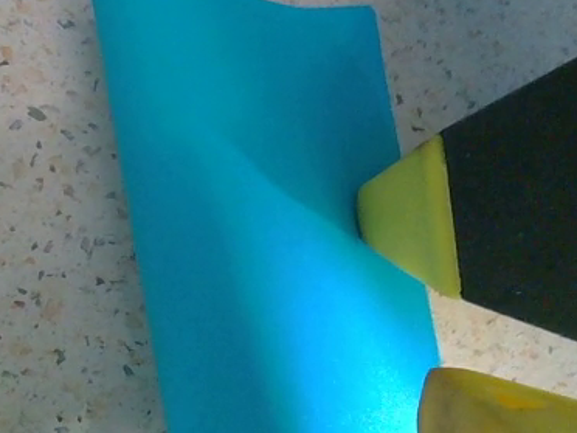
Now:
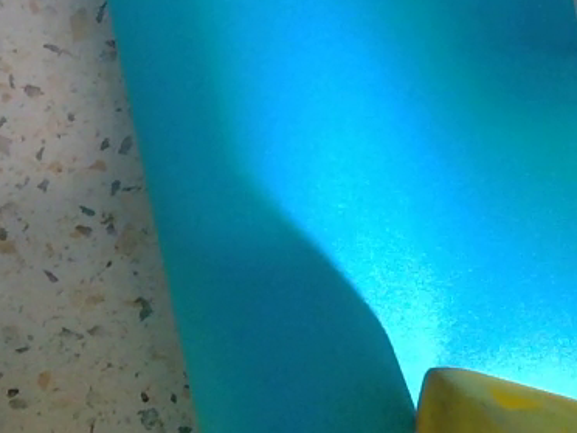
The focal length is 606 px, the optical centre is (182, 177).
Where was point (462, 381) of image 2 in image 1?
on the gripper
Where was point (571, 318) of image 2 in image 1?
[357, 359]
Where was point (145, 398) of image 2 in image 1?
[59, 418]
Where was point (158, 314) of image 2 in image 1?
[69, 360]
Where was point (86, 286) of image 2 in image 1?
[20, 341]
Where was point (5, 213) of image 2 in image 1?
out of view
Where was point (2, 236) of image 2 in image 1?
out of view
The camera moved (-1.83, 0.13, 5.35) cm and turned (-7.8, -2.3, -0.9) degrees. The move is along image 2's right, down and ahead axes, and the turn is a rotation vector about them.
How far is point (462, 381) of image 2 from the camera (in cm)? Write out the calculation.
In image 1: it moves with the camera, so can't triangulate
Depth by eye ≈ 8.3 cm
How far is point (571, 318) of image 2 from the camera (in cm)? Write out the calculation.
In image 1: (357, 359)
Lens distortion: small
With the camera's turn undone = (357, 359) rotated by (7.8, 2.3, 0.9) degrees = (376, 277)
Parallax in x = 376 - 571 = -195 px
Pixels from centre = 376 - 182 = 194 px
Depth = (focal length · move right - pixels from centre · move ahead) / parallax = (606 · (-1.83) - 194 · 5.35) / (-195) = (-1108.98 - 1037.9) / (-195) = -2146.88 / (-195) = 11.0 cm
